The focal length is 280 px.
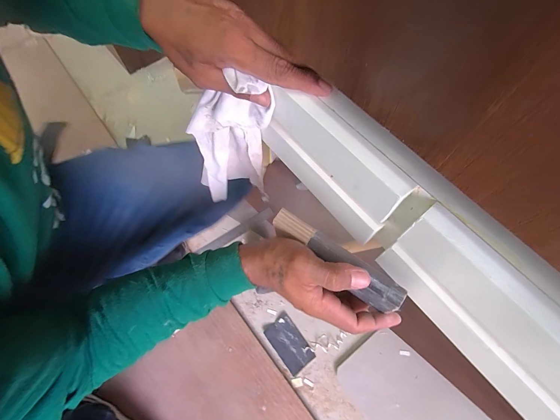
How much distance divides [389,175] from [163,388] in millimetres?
635

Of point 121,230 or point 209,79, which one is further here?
point 121,230

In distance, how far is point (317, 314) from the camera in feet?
0.94

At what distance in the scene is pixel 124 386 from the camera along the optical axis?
581 millimetres

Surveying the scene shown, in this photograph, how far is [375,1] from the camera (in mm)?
366

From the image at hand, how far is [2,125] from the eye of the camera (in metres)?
0.21

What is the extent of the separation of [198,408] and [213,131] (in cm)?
56.5

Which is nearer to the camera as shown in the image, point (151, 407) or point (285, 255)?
point (285, 255)

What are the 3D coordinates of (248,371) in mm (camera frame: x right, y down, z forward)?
(-69, 353, 610)

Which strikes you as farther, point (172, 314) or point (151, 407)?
point (151, 407)

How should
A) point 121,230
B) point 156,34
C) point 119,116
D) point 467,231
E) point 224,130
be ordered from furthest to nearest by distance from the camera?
point 119,116, point 121,230, point 224,130, point 156,34, point 467,231

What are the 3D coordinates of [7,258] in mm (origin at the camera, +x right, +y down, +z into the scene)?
(-210, 37, 214)

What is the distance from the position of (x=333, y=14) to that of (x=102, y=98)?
0.97 metres

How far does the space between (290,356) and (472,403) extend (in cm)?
36.8

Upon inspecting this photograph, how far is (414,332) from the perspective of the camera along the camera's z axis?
24.08 inches

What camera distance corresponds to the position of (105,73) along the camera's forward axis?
101.9 cm

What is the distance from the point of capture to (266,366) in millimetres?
612

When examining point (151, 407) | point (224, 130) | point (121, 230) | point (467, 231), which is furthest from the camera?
point (151, 407)

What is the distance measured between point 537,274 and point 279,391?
21.87 inches

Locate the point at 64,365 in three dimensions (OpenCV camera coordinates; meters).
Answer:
(-0.192, 0.139, 0.248)

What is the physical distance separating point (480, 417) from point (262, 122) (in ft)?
2.25

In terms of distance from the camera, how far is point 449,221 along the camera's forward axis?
0.695 ft

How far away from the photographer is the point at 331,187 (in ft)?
1.03
